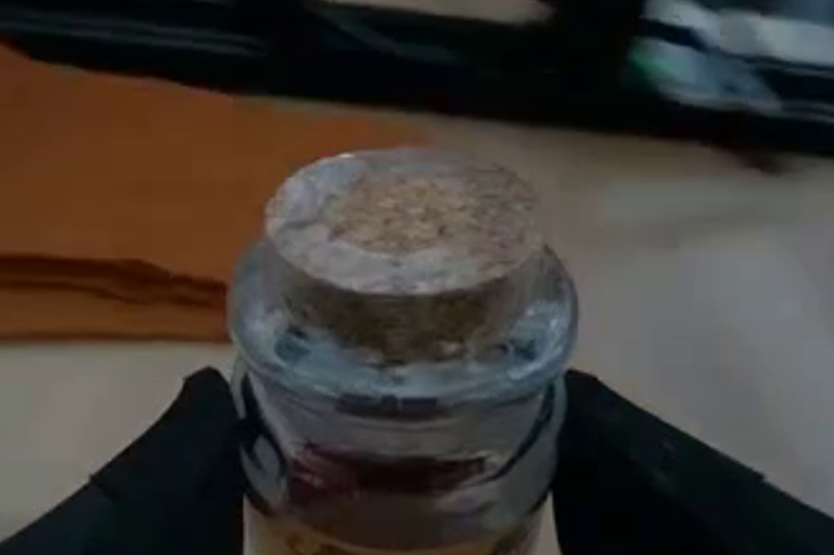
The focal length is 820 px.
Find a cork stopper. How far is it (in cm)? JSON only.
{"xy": [406, 249], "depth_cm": 8.1}
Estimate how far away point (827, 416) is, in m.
0.271
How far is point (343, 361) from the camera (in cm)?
7.8
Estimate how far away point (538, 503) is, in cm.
9.2
